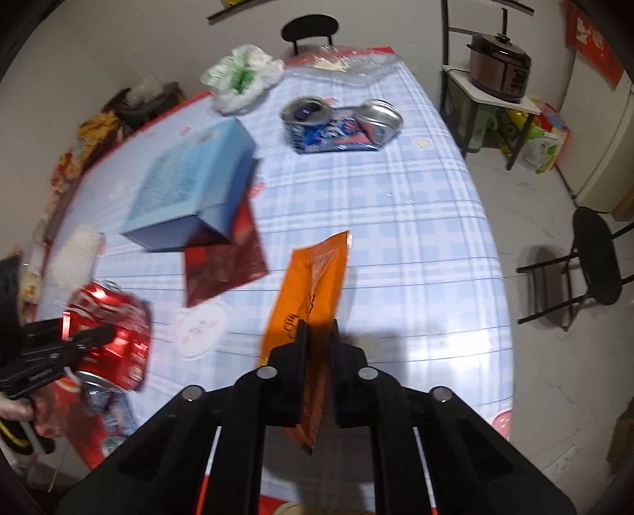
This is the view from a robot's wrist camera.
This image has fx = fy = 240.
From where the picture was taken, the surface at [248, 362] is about 161 millimetres away.
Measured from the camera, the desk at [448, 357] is 129 millimetres away.
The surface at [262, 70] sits 289 millimetres from the camera.
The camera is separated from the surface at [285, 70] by 356 millimetres.
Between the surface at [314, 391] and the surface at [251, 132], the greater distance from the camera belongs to the surface at [251, 132].
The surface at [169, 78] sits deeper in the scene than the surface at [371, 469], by 743 millimetres.
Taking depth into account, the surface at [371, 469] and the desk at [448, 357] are 88 millimetres apart.
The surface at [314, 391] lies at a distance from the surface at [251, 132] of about 301 millimetres.
